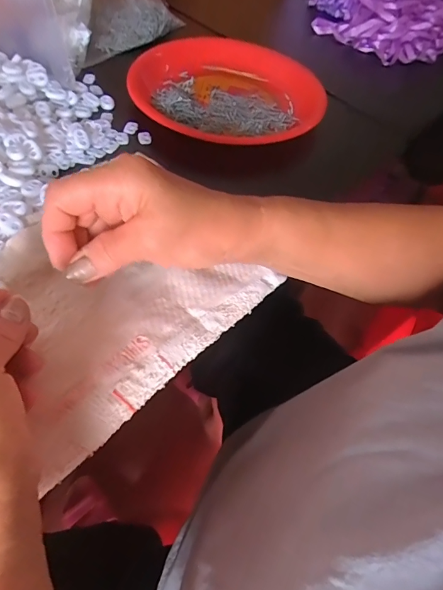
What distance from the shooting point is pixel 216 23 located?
741 millimetres

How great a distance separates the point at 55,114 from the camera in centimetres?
43.1

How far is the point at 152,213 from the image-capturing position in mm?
224

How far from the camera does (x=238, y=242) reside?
0.826ft

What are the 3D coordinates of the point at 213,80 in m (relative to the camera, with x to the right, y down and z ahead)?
(-0.011, -0.273, 0.507)

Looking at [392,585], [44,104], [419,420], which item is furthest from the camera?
[44,104]

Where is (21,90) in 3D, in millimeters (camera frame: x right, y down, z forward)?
(-218, -222, 434)

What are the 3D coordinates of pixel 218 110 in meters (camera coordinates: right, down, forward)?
(-0.004, -0.215, 0.465)

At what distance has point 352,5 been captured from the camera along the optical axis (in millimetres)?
630

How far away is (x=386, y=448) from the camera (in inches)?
8.21

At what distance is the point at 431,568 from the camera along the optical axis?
0.158m

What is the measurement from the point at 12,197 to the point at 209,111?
0.243 metres

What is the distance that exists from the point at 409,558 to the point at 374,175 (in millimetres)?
1159

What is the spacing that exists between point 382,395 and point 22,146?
14.53 inches

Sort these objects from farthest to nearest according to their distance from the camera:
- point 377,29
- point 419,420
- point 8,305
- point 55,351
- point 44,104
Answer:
point 377,29, point 44,104, point 55,351, point 8,305, point 419,420

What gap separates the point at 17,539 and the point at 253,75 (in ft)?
1.809

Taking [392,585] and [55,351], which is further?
[55,351]

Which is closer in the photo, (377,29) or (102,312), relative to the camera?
(102,312)

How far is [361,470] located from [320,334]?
1.305 feet

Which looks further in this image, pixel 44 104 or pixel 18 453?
pixel 44 104

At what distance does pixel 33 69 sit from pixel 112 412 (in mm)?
411

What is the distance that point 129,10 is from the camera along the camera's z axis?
54.0 centimetres

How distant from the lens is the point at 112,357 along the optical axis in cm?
27.3
